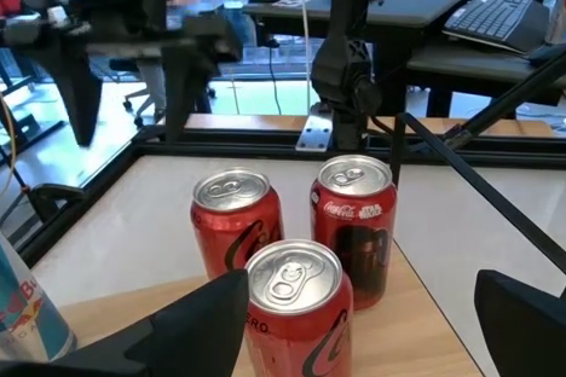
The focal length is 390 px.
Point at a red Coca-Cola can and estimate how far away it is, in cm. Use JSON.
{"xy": [236, 204], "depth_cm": 26.7}
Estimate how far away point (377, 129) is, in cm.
66.3
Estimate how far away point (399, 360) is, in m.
0.294
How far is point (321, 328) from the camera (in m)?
0.198
